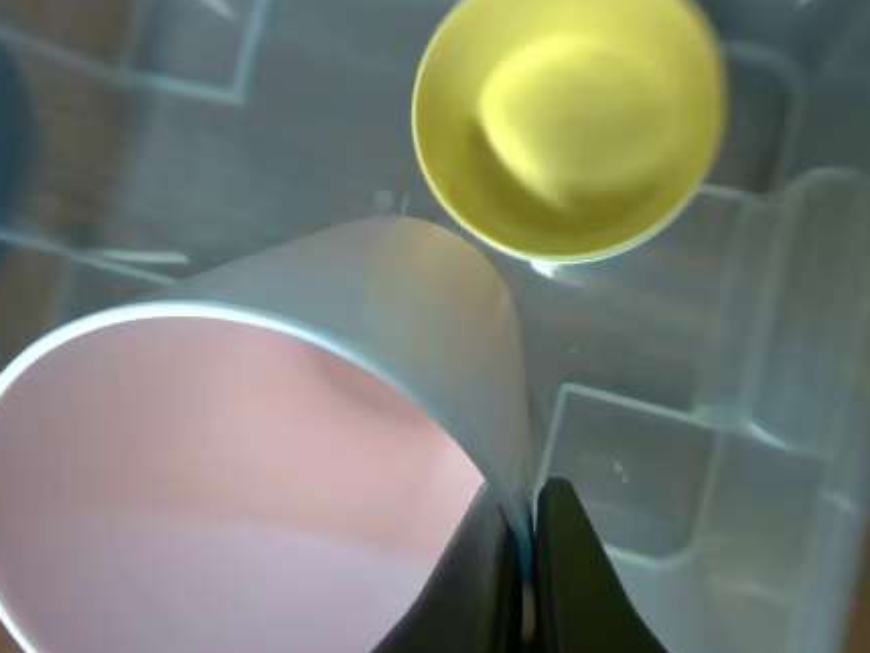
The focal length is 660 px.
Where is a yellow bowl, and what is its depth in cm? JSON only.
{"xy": [568, 92], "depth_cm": 29.9}
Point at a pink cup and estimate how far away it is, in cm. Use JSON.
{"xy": [238, 441], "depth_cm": 13.4}
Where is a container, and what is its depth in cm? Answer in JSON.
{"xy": [222, 71], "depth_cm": 35.5}
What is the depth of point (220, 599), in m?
0.113
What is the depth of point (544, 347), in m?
0.313
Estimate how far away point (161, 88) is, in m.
0.362
